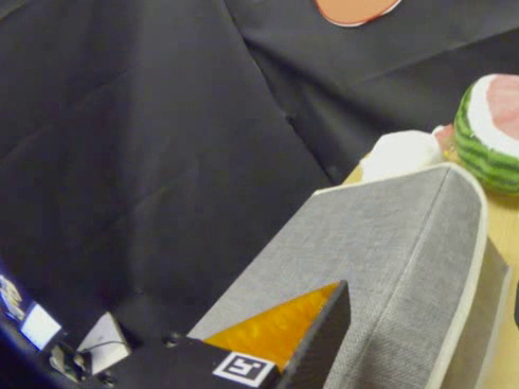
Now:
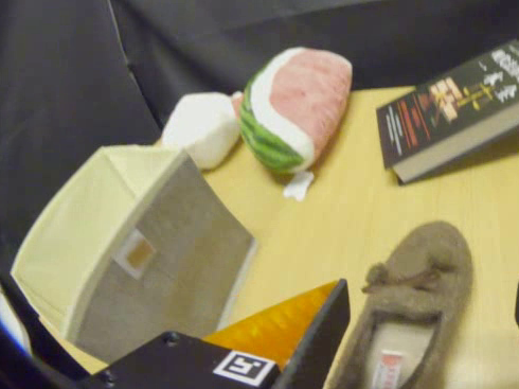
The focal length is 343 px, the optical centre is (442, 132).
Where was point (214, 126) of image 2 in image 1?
[422, 162]
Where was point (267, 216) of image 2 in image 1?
[512, 240]
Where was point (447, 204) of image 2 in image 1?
out of view
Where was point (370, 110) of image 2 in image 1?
out of view
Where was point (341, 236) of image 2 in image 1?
out of view
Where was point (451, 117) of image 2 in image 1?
out of view
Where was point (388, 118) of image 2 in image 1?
out of view
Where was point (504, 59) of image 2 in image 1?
out of view
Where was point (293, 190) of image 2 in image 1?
out of view
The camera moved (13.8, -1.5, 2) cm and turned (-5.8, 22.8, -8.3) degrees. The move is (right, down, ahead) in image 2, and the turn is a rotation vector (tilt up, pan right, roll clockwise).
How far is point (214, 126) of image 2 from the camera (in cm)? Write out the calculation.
Match in image 1: (422, 162)
Lens distortion: too large to triangulate
Estimated depth ≈ 46.9 cm
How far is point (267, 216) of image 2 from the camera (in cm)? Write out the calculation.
Match in image 1: (512, 240)
Lens distortion: too large to triangulate
Estimated depth ≈ 40.3 cm
